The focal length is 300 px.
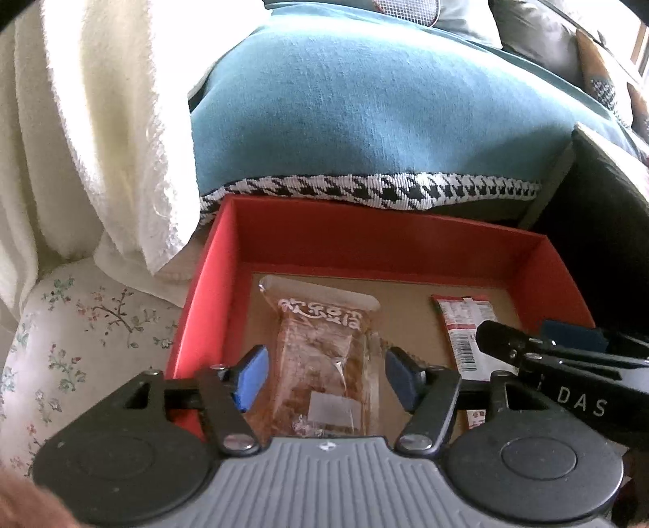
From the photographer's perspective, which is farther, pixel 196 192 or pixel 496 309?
pixel 496 309

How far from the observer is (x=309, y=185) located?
19.3 centimetres

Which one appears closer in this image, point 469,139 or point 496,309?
point 469,139

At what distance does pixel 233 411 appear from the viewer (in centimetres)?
7.3

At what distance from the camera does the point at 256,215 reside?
8.21 inches

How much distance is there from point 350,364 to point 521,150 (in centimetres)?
24.1

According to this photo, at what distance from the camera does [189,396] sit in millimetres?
88

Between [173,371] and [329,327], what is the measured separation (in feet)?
0.348

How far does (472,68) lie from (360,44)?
0.332 feet

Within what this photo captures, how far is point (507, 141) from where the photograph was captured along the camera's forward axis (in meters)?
0.207

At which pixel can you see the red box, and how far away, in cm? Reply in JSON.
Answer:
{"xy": [291, 239], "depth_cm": 22.5}

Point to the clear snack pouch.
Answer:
(320, 366)

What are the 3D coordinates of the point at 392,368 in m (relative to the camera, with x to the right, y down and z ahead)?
(0.029, 0.038, 0.128)

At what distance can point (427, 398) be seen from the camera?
80 mm

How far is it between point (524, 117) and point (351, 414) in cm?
28.0

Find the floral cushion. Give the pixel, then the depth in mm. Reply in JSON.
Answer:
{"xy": [81, 332], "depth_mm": 181}

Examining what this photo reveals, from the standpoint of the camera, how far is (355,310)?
21.7 centimetres

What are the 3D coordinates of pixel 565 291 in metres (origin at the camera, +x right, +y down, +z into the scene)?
(0.205, 0.008, 0.200)

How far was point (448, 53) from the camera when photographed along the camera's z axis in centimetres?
18.9

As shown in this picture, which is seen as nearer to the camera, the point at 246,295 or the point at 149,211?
the point at 149,211
